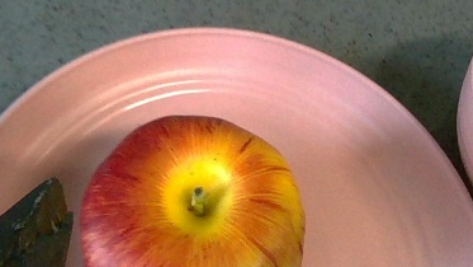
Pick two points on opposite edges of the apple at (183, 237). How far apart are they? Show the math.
Physical size ≈ 6.2 cm
Endpoints: (83, 259), (303, 212)
Apparent size = √((303 − 83)² + (259 − 212)²) = 225 px
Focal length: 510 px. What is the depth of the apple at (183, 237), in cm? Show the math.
Distance from the camera = focal length × physical size ÷ apparent size = 510 × 6.2 ÷ 225 = 14.1 cm
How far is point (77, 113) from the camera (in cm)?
21.4
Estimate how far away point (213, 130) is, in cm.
15.4
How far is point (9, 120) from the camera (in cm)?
19.5
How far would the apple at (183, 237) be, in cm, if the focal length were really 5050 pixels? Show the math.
Distance from the camera = focal length × physical size ÷ apparent size = 5050 × 6.2 ÷ 225 = 139.2 cm
